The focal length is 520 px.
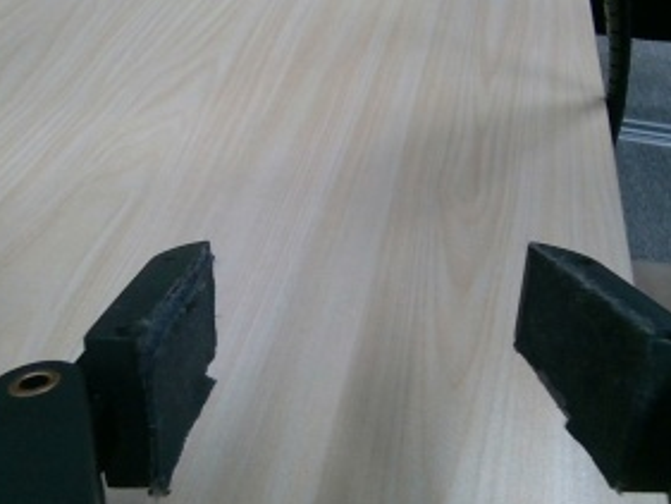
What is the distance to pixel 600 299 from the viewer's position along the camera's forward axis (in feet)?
0.260

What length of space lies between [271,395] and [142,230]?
10.2cm

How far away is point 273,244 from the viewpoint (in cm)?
22.9

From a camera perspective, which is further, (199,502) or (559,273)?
(199,502)

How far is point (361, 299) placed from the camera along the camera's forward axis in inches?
8.29

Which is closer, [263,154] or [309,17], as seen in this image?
[263,154]

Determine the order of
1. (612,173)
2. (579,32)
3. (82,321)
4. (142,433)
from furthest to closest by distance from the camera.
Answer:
(579,32)
(612,173)
(82,321)
(142,433)

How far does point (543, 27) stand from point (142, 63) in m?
0.266

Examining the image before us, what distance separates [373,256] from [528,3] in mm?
261

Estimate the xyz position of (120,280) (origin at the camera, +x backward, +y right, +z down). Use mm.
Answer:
(-217, -91, 12)

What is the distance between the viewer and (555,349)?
3.59 inches

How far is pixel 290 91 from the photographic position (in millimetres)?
304

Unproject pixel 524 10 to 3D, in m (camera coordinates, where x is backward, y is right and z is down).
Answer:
(-0.363, 0.132, -0.169)

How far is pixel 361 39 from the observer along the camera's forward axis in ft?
1.121

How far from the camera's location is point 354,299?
0.211 m

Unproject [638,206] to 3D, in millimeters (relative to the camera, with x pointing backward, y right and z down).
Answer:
(-1166, 675, -101)

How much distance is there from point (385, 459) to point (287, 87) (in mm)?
219

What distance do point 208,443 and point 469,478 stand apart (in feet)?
0.282

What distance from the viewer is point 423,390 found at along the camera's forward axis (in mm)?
186

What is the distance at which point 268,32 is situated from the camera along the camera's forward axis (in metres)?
0.349

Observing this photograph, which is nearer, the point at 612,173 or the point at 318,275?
the point at 318,275

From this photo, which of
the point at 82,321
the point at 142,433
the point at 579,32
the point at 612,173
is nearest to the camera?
the point at 142,433

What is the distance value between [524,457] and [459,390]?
29mm
